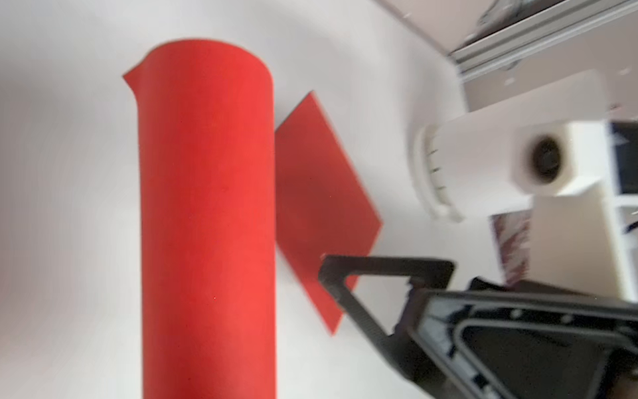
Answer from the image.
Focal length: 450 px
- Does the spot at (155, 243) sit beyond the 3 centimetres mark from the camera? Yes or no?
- yes
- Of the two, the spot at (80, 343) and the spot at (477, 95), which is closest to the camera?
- the spot at (80, 343)
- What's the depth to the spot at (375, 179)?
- about 48.7 centimetres
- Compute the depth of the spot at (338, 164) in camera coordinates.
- about 43.4 centimetres
